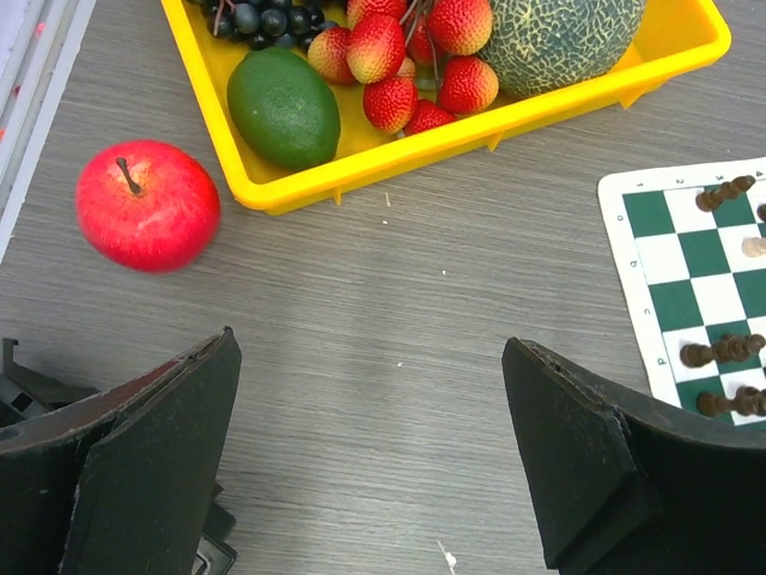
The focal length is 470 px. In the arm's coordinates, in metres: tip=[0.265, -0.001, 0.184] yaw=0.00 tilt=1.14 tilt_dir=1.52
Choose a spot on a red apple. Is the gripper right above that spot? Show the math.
Red apple: at (147, 204)
Where the gripper would land: (348, 384)
Offset right in the image: about -0.113 m
Offset up in the image: about 0.089 m
Image right, in the arm's axes = (cos(yaw), sin(yaw)) = (cos(0.00), sin(0.00)) = (1.000, 0.000)
Image up, in the arm's axes = (-sin(yaw), cos(yaw)) = (0.000, 1.000)
Move = offset right * image right + offset up * image up = -0.113 * (1.000, 0.000) + 0.089 * (0.000, 1.000) = (-0.113, 0.089) m
Target = tip + move = (0.265, -0.001) + (-0.113, 0.089) = (0.152, 0.088) m
Distance to move = sqrt((-0.113)^2 + 0.089^2) = 0.144 m
Lined up (within 0.02 m)? 0.144 >= 0.02, so no
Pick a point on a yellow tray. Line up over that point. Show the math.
Yellow tray: at (685, 35)
Where the gripper would land: (348, 384)
Offset right in the image: about 0.249 m
Offset up in the image: about 0.257 m
Image right, in the arm's axes = (cos(yaw), sin(yaw)) = (cos(0.00), sin(0.00)) = (1.000, 0.000)
Image up, in the arm's axes = (-sin(yaw), cos(yaw)) = (0.000, 1.000)
Move = offset right * image right + offset up * image up = 0.249 * (1.000, 0.000) + 0.257 * (0.000, 1.000) = (0.249, 0.257) m
Target = tip + move = (0.265, -0.001) + (0.249, 0.257) = (0.514, 0.256) m
Distance to move = sqrt(0.249^2 + 0.257^2) = 0.358 m
Lined up before the move (within 0.02 m)? 0.358 >= 0.02, so no
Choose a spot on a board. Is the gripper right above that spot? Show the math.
Board: at (692, 288)
Where the gripper would land: (348, 384)
Offset right in the image: about 0.261 m
Offset up in the image: about 0.072 m
Image right, in the arm's axes = (cos(yaw), sin(yaw)) = (cos(0.00), sin(0.00)) = (1.000, 0.000)
Image up, in the arm's axes = (-sin(yaw), cos(yaw)) = (0.000, 1.000)
Move = offset right * image right + offset up * image up = 0.261 * (1.000, 0.000) + 0.072 * (0.000, 1.000) = (0.261, 0.072) m
Target = tip + move = (0.265, -0.001) + (0.261, 0.072) = (0.526, 0.071) m
Distance to move = sqrt(0.261^2 + 0.072^2) = 0.271 m
Lined up (within 0.02 m)? 0.271 >= 0.02, so no
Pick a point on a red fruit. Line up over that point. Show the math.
Red fruit: at (459, 24)
Where the gripper would land: (348, 384)
Offset right in the image: about 0.058 m
Offset up in the image: about 0.202 m
Image right, in the arm's axes = (cos(yaw), sin(yaw)) = (cos(0.00), sin(0.00)) = (1.000, 0.000)
Image up, in the arm's axes = (-sin(yaw), cos(yaw)) = (0.000, 1.000)
Move = offset right * image right + offset up * image up = 0.058 * (1.000, 0.000) + 0.202 * (0.000, 1.000) = (0.058, 0.202) m
Target = tip + move = (0.265, -0.001) + (0.058, 0.202) = (0.323, 0.201) m
Distance to move = sqrt(0.058^2 + 0.202^2) = 0.210 m
Lined up before the move (within 0.02 m)? 0.210 >= 0.02, so no
